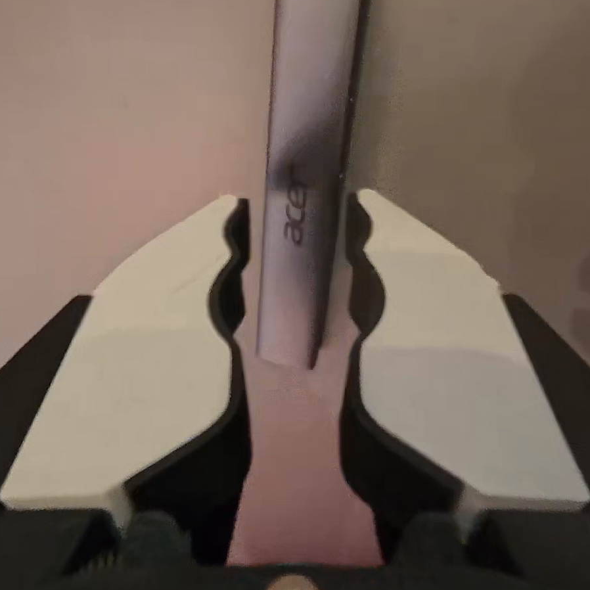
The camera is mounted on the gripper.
* **depth to the spot at pixel 152,325:** 0.088 m
* **3D dist the spot at pixel 283,23 to the spot at pixel 342,489:** 0.184 m
* **sensor-to-spot at pixel 242,48 distance:** 0.134 m
* **distance from the spot at pixel 255,288 to the spot at pixel 303,111:** 0.068 m
* **estimated depth of the spot at pixel 283,23:** 0.120 m
